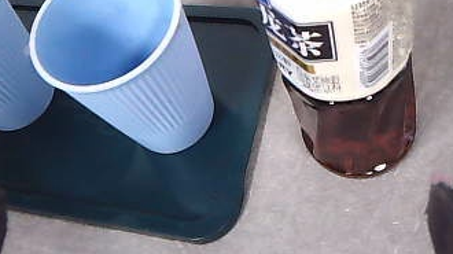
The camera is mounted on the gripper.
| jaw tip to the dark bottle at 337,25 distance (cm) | 12 |
